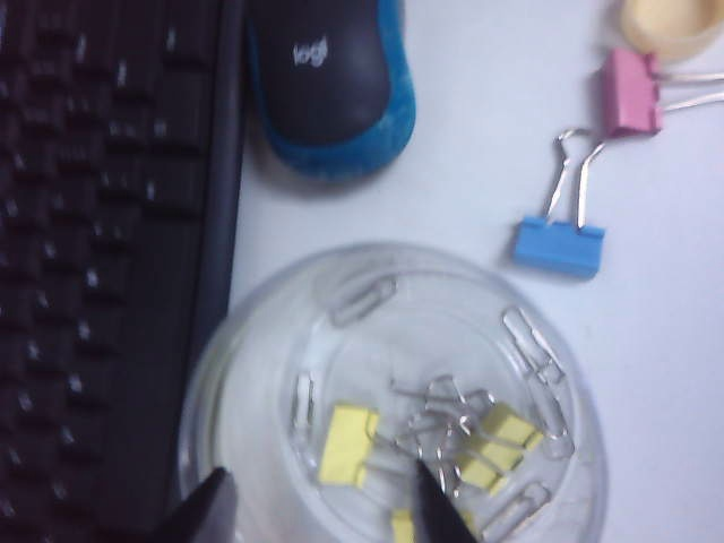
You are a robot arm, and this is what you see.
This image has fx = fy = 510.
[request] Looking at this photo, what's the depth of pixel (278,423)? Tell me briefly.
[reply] About 187 mm.
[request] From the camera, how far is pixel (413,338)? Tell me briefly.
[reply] I'd say 178 mm.
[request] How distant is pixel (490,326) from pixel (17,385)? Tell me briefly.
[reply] Somewhere around 170 mm.
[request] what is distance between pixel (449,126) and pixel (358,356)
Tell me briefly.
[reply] Straight line: 88 mm.
